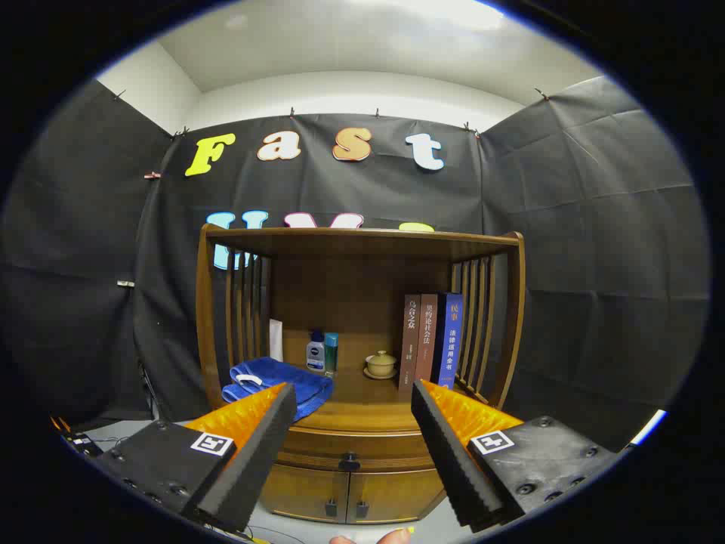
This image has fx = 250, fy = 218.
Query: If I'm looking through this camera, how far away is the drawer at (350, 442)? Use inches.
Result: approx. 13.2 inches
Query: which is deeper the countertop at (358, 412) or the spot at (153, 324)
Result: the spot at (153, 324)
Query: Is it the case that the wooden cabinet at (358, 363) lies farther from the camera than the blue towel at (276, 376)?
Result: yes
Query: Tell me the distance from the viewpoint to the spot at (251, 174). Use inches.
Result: approx. 42.6 inches
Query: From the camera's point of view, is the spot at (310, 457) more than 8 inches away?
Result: yes
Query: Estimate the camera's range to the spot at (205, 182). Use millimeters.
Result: approx. 1048 millimeters
